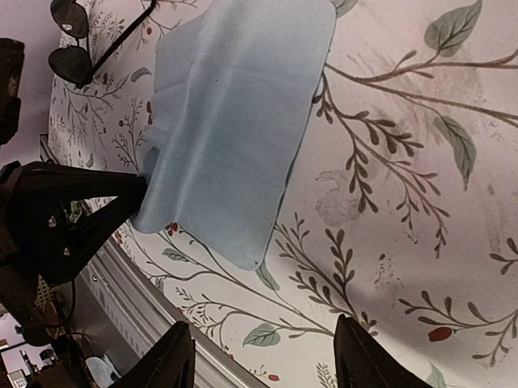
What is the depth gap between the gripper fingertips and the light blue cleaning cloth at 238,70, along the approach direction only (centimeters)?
7.8 cm.
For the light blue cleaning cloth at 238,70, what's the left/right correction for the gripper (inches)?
0.5 in left.
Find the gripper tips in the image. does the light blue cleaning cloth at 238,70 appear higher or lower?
Higher.
